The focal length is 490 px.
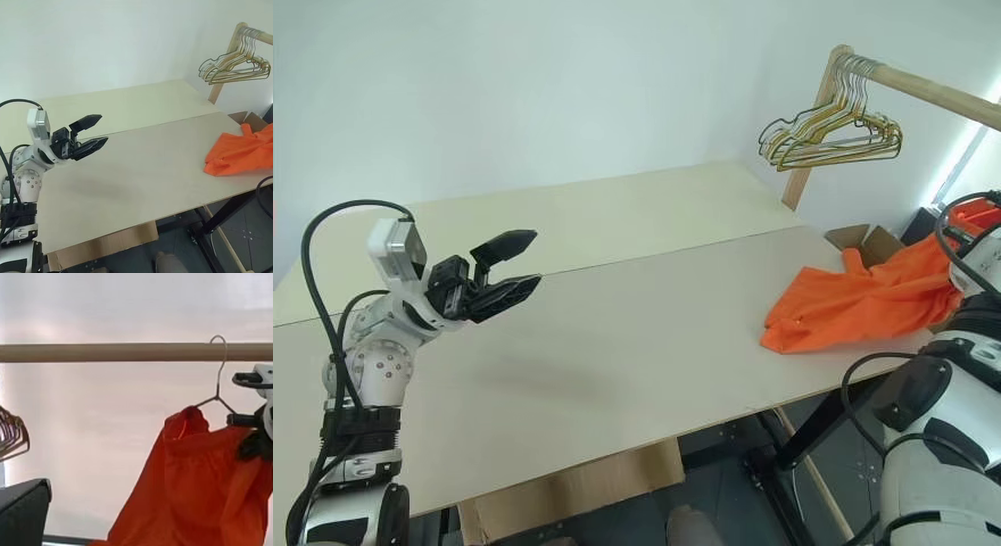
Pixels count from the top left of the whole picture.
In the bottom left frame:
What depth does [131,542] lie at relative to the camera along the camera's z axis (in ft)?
2.40

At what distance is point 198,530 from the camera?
633mm

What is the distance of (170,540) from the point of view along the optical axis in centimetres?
67.1

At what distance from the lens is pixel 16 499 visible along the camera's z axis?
0.09 meters

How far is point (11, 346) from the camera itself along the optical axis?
0.76 meters

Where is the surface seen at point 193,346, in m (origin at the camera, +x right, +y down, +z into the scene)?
(0.078, -0.085, 0.676)

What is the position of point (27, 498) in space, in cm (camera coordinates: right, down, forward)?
(-2.0, 1.7, 9.1)

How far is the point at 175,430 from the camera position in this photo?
0.73 metres

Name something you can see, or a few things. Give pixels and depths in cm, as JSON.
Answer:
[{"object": "bright orange fabric shorts", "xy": [190, 526], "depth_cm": 64.9}, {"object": "wooden rail", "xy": [177, 354], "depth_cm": 68.6}]

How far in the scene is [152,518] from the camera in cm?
74.4

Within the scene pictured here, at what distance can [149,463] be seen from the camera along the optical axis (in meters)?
0.78

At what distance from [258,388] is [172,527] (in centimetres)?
24.9
